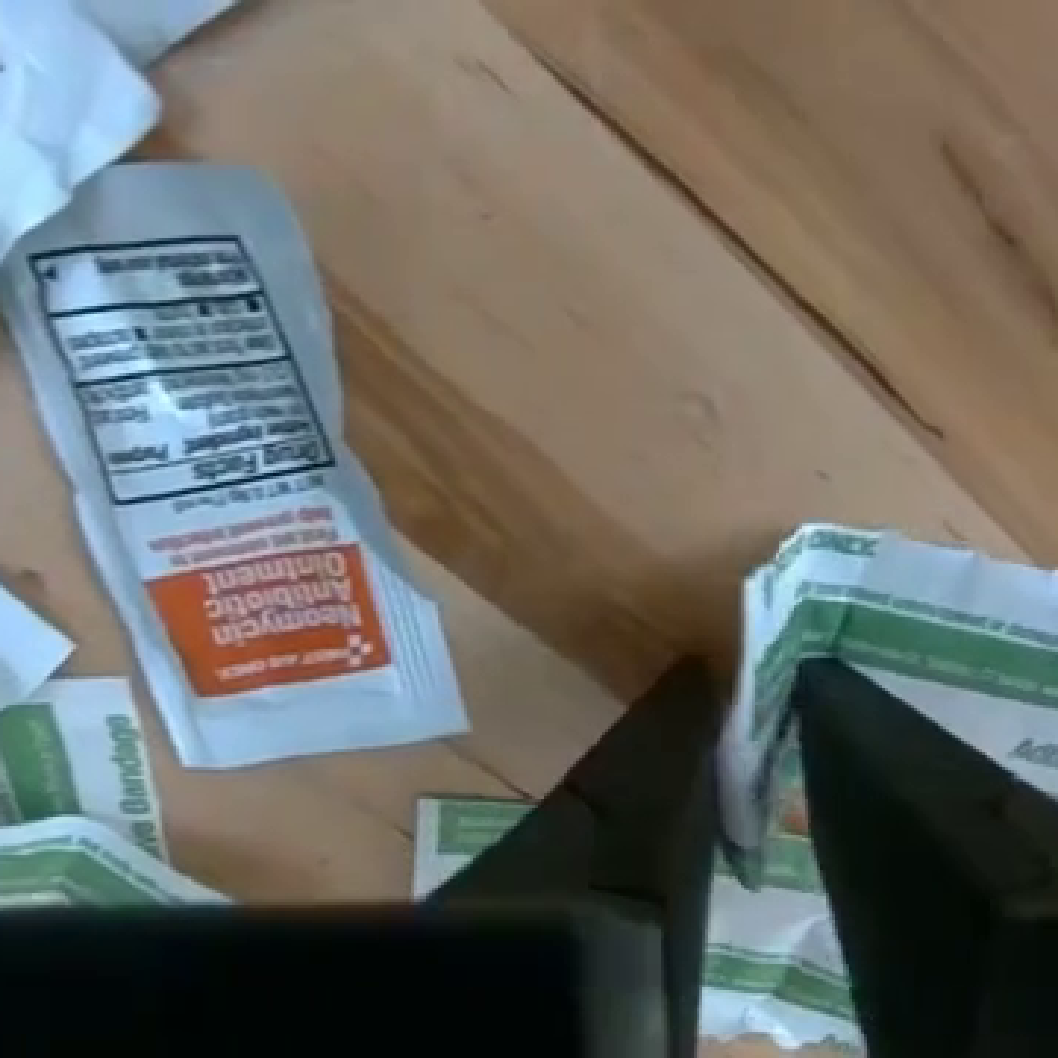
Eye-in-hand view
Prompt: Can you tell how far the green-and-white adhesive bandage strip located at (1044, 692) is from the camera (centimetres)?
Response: 8.8 centimetres from the camera.

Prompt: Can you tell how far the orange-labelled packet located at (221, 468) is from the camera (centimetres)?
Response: 6.7 centimetres from the camera.

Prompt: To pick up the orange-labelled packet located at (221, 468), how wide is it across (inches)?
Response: Looks like 0.8 inches.

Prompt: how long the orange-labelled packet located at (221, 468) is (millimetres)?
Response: About 46 millimetres.

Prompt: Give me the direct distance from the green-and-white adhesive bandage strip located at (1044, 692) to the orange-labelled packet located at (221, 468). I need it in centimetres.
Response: Approximately 7.2 centimetres.

